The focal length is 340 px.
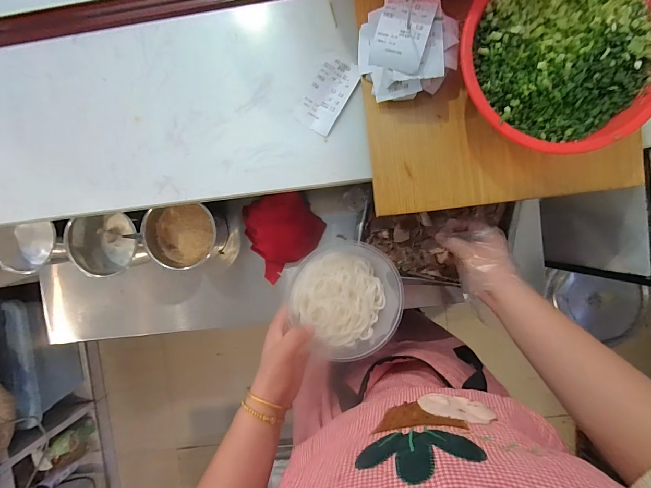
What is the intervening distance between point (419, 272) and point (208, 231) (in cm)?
34.4

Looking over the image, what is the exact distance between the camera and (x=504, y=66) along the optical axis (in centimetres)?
34.5

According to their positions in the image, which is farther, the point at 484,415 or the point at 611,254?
the point at 611,254

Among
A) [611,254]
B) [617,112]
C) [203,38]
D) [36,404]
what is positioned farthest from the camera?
[36,404]

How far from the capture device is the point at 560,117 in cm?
35.8

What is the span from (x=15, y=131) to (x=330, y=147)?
0.448 meters

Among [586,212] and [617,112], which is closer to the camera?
[617,112]

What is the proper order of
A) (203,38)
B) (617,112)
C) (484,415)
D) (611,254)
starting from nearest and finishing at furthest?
(484,415) → (617,112) → (203,38) → (611,254)

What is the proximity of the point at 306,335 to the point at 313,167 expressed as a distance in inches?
8.78

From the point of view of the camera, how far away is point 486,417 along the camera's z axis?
0.921 feet

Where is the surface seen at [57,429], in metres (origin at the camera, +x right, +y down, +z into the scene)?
(-0.887, 0.615, 1.111)

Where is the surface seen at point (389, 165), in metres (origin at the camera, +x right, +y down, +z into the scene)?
(0.079, -0.098, 0.415)

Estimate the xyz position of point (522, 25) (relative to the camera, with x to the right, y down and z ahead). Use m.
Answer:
(0.201, -0.223, 0.342)

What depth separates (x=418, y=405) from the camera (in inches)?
11.48

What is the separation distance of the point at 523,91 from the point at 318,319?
0.342 metres

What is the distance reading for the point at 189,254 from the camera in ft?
1.744

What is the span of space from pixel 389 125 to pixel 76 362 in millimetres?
1439

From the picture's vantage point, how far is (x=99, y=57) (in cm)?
45.1

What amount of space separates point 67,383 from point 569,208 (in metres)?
1.580

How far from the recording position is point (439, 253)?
0.480 meters

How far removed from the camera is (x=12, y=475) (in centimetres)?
94.8

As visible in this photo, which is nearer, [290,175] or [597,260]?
[290,175]

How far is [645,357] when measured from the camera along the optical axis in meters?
1.228
